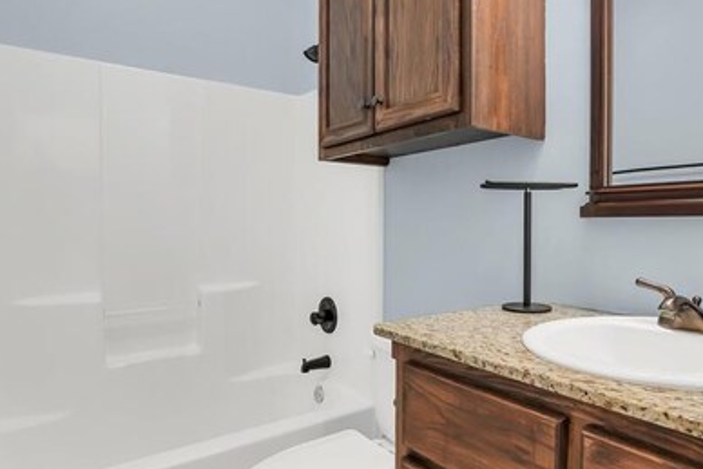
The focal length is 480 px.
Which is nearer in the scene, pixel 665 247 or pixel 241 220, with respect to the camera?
pixel 665 247

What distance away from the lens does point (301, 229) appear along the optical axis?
8.68 ft

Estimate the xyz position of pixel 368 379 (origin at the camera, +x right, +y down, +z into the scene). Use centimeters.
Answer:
(9, 62, 208)

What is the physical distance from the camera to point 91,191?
7.45ft

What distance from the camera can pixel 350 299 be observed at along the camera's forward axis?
2.21 m

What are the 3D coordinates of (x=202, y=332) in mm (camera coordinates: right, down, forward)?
(-700, 477, 2491)

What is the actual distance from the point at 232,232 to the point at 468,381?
6.35ft

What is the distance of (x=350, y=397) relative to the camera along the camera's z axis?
84.8 inches

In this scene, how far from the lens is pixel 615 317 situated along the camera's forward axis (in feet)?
3.21

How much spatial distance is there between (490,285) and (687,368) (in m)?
0.69

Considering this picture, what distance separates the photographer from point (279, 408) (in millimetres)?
2590

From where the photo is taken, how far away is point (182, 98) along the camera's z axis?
8.00 ft

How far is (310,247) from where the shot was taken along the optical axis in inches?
100

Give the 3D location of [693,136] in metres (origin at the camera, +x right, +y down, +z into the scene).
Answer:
(0.77, -0.22, 0.97)

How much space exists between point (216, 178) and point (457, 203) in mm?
1396

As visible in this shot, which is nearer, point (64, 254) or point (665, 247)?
point (665, 247)

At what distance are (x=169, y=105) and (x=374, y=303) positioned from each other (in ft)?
4.41

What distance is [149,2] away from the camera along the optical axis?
2445 mm

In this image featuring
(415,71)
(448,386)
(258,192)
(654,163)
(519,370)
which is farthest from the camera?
(258,192)

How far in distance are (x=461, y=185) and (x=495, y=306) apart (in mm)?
481

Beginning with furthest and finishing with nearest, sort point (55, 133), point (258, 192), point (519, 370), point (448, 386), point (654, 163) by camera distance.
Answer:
point (258, 192)
point (55, 133)
point (654, 163)
point (448, 386)
point (519, 370)

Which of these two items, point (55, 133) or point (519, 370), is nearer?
point (519, 370)

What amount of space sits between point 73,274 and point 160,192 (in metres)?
0.49
